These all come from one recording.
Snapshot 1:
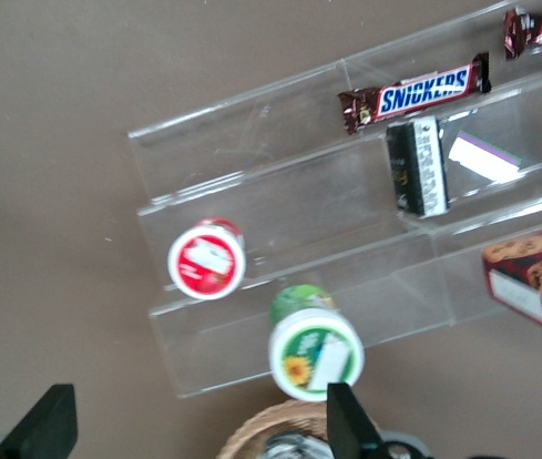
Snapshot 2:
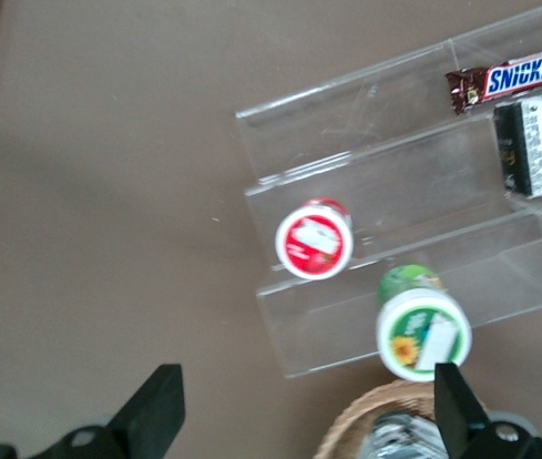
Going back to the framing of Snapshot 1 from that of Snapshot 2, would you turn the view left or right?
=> Right.
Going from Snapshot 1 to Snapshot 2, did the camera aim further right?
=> No.
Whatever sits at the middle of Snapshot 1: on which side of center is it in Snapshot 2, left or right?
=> Right.
